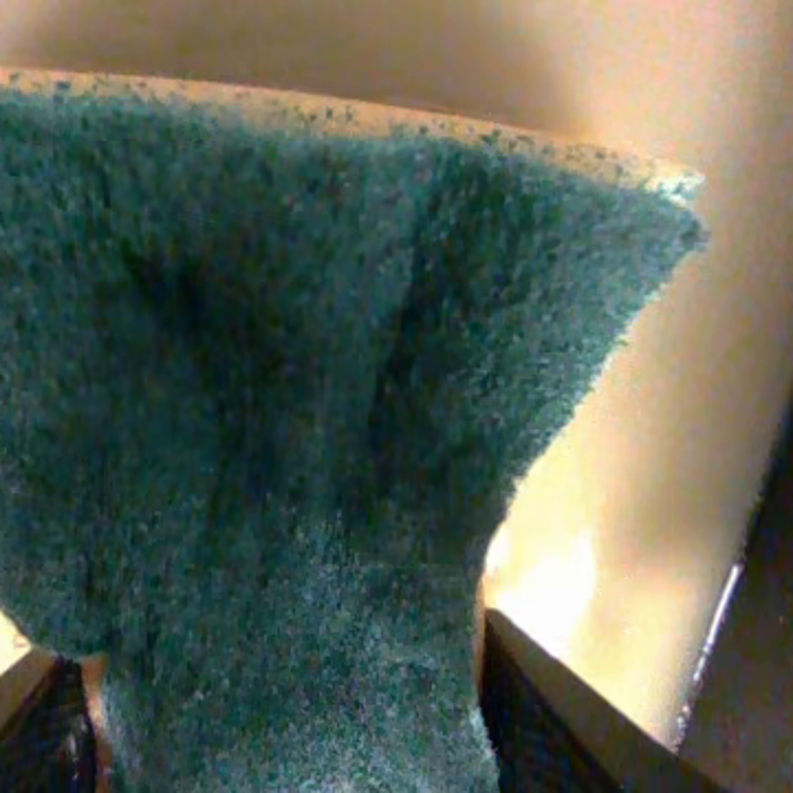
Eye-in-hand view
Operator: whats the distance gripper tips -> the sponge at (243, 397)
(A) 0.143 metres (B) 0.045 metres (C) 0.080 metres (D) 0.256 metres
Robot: B
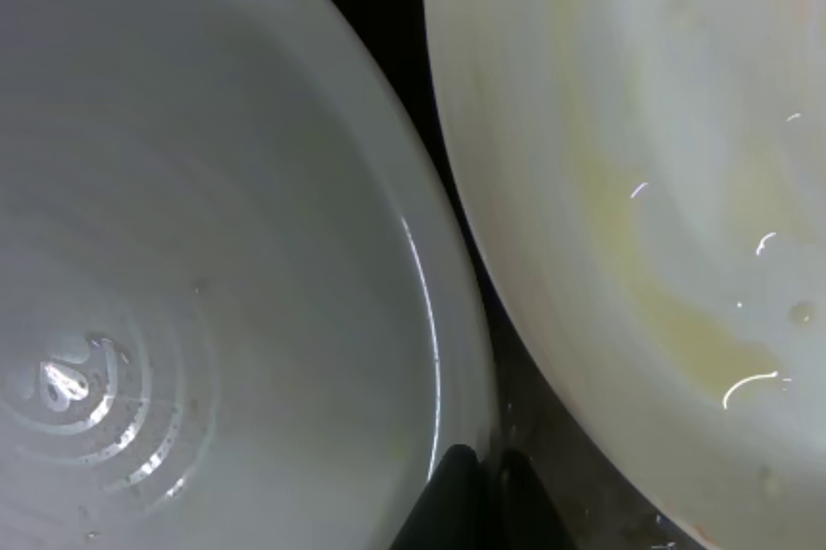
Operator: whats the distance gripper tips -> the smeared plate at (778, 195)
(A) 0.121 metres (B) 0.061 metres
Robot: B
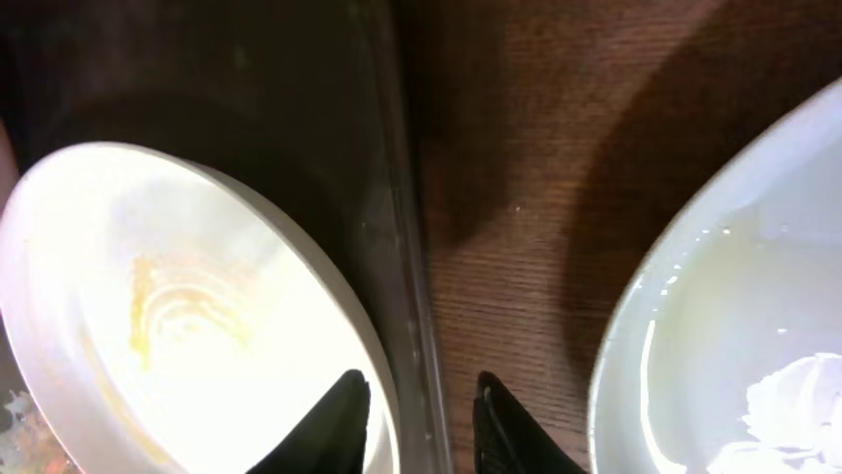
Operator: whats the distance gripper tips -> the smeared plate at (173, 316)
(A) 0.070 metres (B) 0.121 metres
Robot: B
